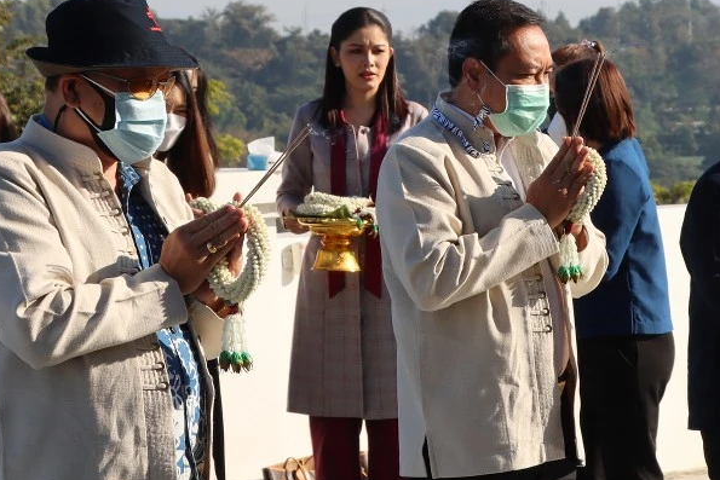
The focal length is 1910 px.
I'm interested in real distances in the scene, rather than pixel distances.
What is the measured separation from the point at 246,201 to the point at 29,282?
0.36 meters

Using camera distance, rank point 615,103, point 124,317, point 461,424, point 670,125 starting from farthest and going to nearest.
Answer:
point 670,125, point 615,103, point 461,424, point 124,317

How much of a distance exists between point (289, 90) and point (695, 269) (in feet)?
129

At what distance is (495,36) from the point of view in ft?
12.8

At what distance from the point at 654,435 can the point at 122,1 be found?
3.04 m

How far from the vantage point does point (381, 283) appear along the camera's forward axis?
6.37m

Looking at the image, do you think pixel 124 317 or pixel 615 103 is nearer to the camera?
pixel 124 317

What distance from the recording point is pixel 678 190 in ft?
73.2

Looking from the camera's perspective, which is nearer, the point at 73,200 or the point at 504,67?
the point at 73,200

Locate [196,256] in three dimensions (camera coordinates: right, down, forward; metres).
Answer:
(-0.24, 0.03, 2.87)

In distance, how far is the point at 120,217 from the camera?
119 inches

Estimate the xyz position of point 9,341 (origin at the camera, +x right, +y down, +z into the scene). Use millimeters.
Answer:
(-512, 148, 2828)

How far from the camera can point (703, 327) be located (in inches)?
163

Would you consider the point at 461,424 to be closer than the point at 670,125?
Yes

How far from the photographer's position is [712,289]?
4.00 m

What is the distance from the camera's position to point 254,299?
698 cm

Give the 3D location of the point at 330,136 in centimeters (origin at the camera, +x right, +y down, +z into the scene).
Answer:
(-9, -34, 623)

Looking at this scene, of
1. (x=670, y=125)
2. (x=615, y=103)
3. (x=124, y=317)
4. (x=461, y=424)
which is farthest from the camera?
(x=670, y=125)

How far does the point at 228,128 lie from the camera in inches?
1488

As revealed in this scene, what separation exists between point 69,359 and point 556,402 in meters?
1.25

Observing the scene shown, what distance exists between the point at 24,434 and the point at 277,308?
13.9 feet

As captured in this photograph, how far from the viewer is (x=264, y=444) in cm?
712

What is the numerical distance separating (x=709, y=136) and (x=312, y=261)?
115 feet
